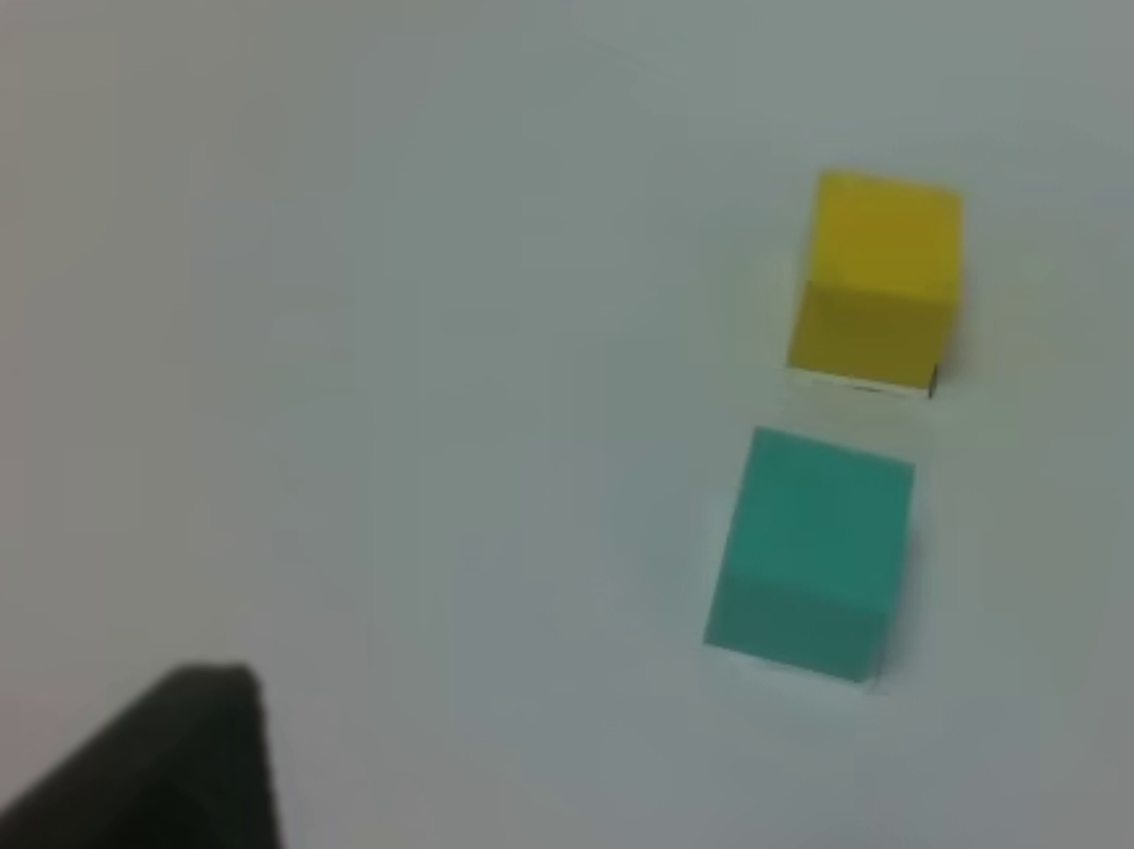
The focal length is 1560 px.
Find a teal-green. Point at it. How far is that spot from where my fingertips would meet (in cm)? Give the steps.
Where the fingertips would meet: at (742, 733), depth ≈ 12.0 cm
Teal-green: at (810, 546), depth ≈ 35.7 cm
Ahead = object depth - fingertip depth = 35.7 - 12.0 = 23.7 cm
Right of the fingertips ≈ 2.5 cm
Down from the fingertips ≈ 1.8 cm
Straight-line distance = sqrt(ahead^2 + right^2 + down^2) = sqrt(23.7^2 + 2.5^2 + 1.8^2) = 23.9 cm
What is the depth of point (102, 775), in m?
0.098
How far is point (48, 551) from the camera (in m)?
0.379
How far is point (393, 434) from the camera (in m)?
0.410
